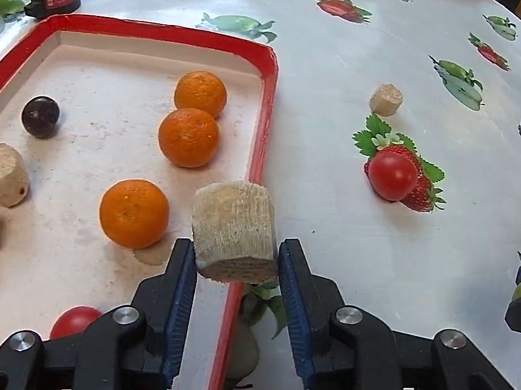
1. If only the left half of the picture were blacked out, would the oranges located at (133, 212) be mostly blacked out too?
yes
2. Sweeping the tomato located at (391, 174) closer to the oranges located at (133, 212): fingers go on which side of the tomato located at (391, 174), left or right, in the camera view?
right
